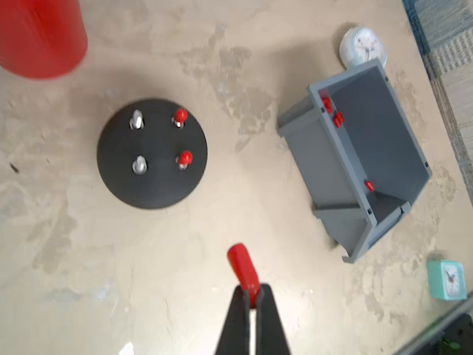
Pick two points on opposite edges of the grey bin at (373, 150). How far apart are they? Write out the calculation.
True span ≈ 18.1 cm
Edge pixels: (306, 185), (414, 135)
Span in pixels = √((414 − 306)² + (185 − 135)²) = 119 px
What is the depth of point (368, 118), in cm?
47.9
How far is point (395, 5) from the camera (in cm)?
69.2
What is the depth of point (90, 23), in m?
0.38
